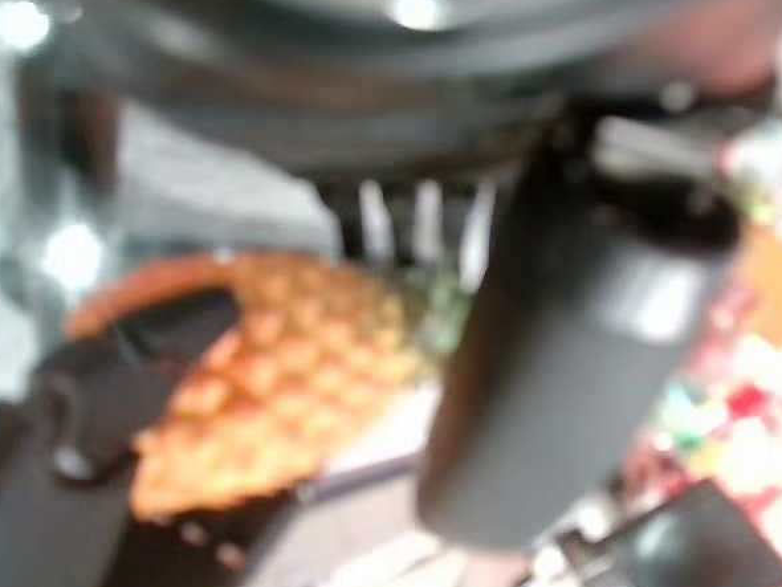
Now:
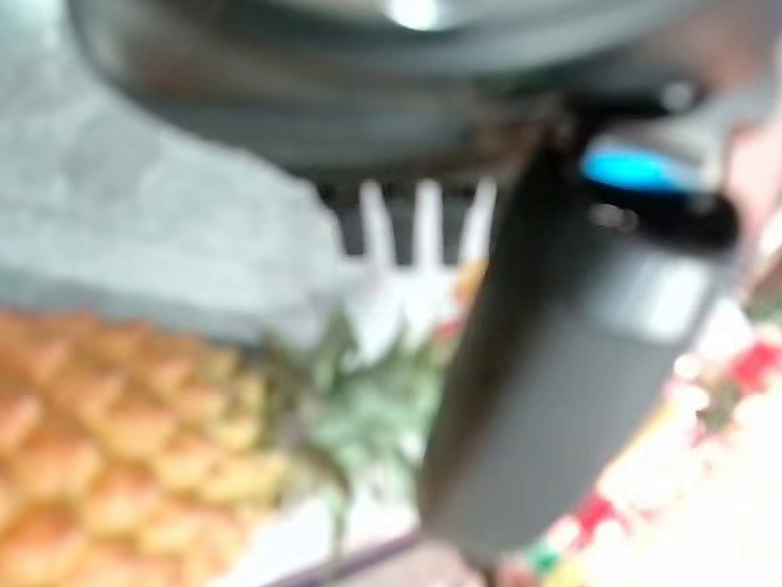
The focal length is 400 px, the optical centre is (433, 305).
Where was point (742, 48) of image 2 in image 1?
on the gripper
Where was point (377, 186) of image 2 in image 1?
on the gripper
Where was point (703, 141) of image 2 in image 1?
on the gripper
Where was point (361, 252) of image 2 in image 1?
on the gripper
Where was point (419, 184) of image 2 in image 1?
on the gripper
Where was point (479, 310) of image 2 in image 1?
on the gripper
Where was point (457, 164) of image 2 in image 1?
on the gripper
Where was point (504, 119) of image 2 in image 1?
on the gripper
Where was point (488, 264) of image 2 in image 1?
on the gripper
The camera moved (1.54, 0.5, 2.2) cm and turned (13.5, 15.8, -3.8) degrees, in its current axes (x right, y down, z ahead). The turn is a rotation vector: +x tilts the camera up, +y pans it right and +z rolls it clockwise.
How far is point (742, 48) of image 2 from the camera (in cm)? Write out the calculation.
Same point in image 1: it moves with the camera, so can't triangulate
Depth by eye ≈ 3.9 cm
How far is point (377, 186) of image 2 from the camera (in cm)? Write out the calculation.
Same point in image 1: it moves with the camera, so can't triangulate
Depth by eye ≈ 9.7 cm
